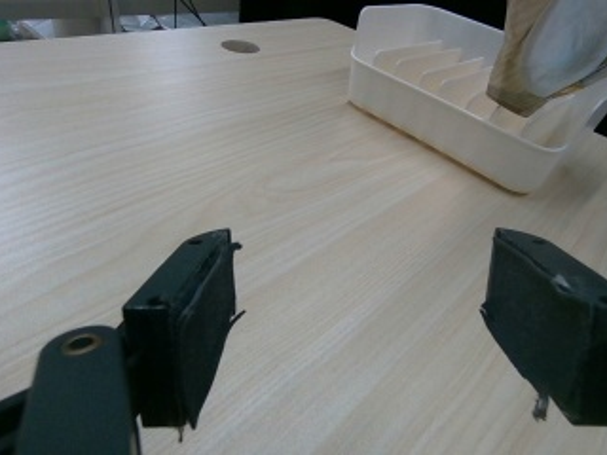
- camera depth of the spot at pixel <427, 418>: 0.185 meters
- deeper object, the spot at pixel <262, 327> vs the spot at pixel <473, 33>: the spot at pixel <473, 33>
- Euclidean distance the spot at pixel <262, 327> to the spot at pixel <399, 323>: 0.075 meters
- depth reading for the spot at pixel <122, 63>: 0.437 meters
